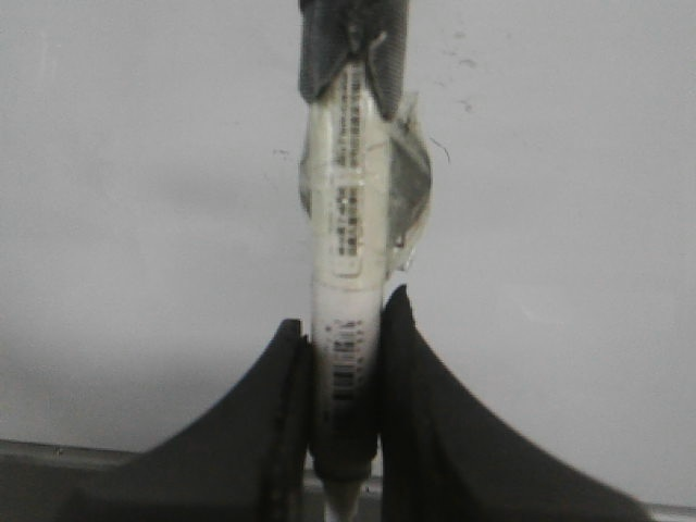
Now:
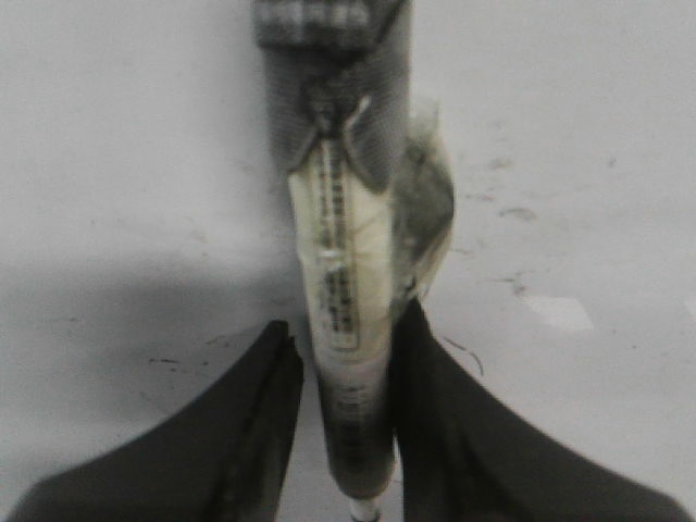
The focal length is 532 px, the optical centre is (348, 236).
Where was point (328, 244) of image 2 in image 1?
moved
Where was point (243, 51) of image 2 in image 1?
out of view
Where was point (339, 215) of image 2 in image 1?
moved
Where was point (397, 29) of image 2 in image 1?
out of view
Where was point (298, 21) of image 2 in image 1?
out of view
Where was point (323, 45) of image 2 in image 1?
out of view
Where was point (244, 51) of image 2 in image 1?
out of view
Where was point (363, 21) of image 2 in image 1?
out of view
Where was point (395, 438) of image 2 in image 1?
on the gripper
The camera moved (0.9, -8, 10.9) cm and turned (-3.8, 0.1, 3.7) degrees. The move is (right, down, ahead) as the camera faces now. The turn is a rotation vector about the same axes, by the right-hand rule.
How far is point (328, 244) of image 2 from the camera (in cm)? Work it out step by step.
In image 1: it moved, so can't triangulate
Depth: about 9.1 cm
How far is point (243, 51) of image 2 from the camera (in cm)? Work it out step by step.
In image 1: out of view, so can't triangulate
Depth: about 9.6 cm
